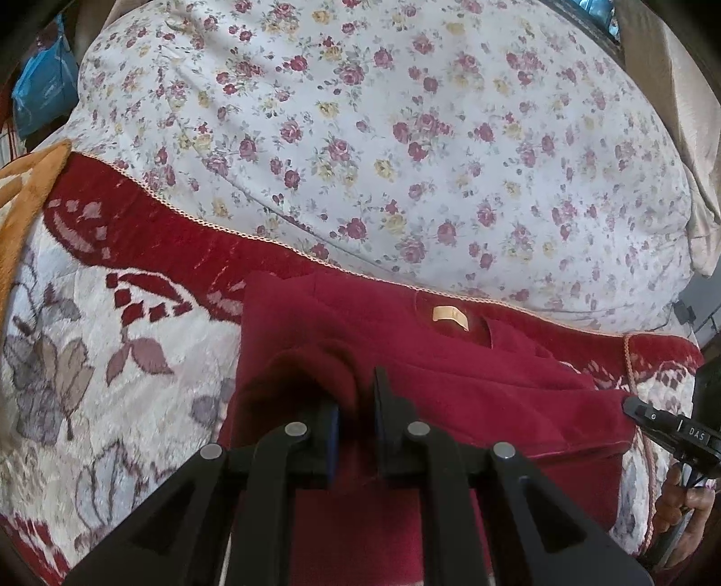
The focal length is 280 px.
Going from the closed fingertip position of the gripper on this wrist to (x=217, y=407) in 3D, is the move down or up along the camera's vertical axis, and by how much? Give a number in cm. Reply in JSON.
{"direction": "down", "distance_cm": 4.1}

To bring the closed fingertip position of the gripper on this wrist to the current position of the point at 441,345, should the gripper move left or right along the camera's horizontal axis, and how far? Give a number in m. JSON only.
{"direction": "right", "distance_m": 0.072}

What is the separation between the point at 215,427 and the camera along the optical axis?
16.3cm

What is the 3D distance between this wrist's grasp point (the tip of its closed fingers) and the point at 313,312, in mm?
86

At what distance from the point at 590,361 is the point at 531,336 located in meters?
0.15

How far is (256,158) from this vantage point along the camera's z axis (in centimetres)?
27.9

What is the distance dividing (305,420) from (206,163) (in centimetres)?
33.0

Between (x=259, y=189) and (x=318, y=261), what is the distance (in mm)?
115

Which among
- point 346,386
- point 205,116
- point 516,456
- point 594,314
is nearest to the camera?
point 516,456

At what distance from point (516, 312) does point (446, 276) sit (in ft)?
0.42

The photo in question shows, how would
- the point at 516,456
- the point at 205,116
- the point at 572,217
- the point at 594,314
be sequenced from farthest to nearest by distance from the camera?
the point at 594,314, the point at 572,217, the point at 205,116, the point at 516,456

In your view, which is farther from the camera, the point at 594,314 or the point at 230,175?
the point at 594,314

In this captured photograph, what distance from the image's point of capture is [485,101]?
0.838 feet

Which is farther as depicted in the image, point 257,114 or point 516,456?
point 257,114

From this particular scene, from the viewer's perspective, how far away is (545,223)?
0.32m

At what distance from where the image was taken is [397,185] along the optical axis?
0.979ft

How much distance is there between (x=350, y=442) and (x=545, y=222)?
1.274 ft

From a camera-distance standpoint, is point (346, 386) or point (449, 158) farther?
point (449, 158)

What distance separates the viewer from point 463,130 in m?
0.27

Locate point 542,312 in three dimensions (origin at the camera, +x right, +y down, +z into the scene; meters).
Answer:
(0.297, 0.016, 0.370)

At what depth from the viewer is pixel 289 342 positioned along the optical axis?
17.9 cm

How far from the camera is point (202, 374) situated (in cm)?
18.0

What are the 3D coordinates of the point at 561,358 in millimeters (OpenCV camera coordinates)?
(308, 84, 328)

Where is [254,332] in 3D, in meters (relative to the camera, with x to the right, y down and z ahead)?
(-0.071, 0.021, 0.182)

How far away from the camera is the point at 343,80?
261 mm

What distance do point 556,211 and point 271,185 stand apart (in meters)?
0.40

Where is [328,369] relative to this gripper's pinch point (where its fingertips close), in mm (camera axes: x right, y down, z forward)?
(-11, -9, -27)
